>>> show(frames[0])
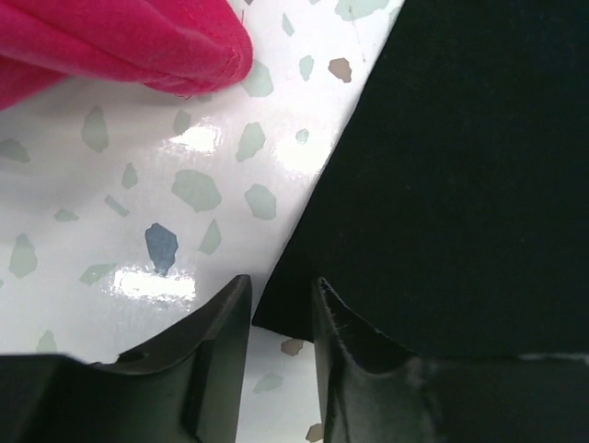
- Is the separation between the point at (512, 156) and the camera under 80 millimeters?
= No.
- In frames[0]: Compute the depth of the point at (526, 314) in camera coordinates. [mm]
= 171
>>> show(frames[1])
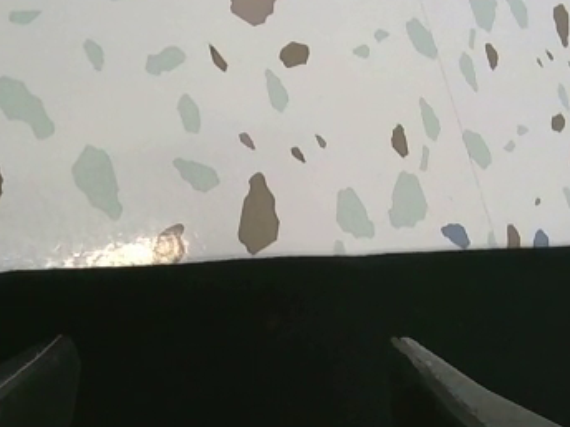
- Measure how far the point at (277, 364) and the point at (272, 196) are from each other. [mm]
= 51
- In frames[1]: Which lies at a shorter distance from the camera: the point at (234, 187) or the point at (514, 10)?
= point at (234, 187)
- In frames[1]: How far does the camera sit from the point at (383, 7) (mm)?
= 253
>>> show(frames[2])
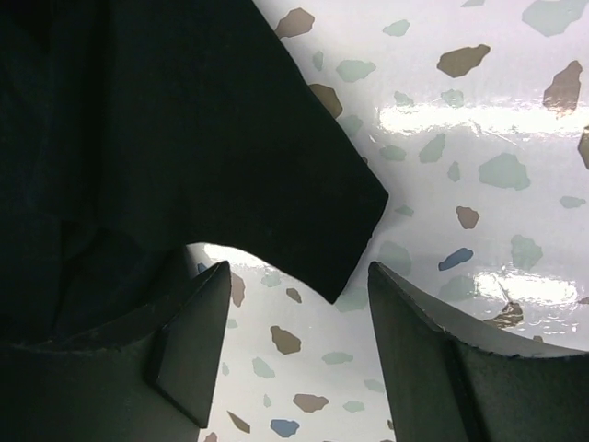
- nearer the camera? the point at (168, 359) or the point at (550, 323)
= point at (168, 359)
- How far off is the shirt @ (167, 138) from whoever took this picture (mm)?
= 177
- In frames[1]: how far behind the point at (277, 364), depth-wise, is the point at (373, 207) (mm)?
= 39
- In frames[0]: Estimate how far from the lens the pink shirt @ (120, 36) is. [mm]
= 82
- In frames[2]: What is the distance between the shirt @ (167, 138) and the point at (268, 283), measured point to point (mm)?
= 91
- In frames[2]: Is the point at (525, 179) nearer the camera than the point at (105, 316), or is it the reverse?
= point at (525, 179)
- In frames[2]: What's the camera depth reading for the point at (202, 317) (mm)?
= 107
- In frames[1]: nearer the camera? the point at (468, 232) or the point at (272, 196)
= point at (272, 196)
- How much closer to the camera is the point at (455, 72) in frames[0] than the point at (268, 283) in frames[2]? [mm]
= 45
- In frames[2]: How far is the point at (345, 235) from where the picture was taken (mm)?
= 175
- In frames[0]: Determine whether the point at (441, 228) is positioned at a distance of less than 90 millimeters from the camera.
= No.
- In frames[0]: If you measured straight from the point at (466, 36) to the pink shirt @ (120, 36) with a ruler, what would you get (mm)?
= 138
